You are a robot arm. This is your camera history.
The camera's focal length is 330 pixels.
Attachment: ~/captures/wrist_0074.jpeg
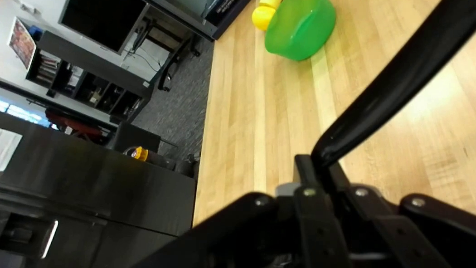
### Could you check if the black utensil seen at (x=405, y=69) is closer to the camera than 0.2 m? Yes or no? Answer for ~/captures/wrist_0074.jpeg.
yes

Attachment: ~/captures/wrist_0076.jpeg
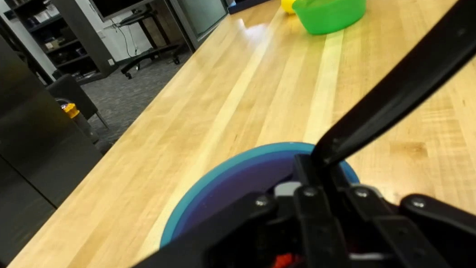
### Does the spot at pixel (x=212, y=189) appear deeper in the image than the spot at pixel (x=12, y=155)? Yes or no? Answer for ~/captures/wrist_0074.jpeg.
no

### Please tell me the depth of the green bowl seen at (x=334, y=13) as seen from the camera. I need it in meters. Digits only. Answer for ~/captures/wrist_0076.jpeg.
0.49

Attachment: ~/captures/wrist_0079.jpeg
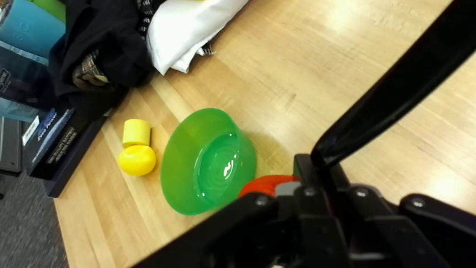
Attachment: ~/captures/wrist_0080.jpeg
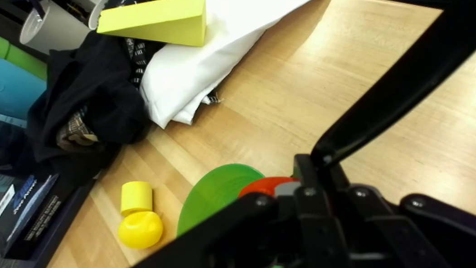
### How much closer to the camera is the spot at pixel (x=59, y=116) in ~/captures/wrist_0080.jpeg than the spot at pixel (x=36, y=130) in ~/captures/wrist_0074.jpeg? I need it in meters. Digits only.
1.88

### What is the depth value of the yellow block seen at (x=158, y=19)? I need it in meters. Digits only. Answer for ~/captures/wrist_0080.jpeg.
0.44

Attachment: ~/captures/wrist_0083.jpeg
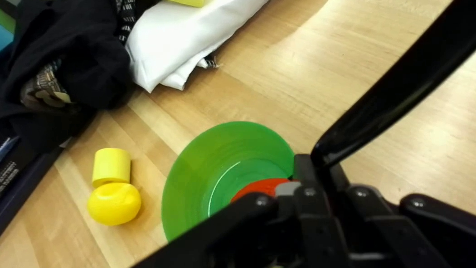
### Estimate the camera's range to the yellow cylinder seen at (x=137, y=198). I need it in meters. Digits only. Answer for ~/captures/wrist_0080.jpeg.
0.42

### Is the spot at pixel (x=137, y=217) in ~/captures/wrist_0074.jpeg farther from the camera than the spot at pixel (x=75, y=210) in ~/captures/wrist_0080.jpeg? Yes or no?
yes

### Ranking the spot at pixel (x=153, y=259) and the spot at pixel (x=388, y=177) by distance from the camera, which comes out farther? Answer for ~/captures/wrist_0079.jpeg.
spot at pixel (x=388, y=177)

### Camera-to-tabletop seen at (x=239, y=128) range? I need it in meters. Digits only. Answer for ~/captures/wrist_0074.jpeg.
0.60

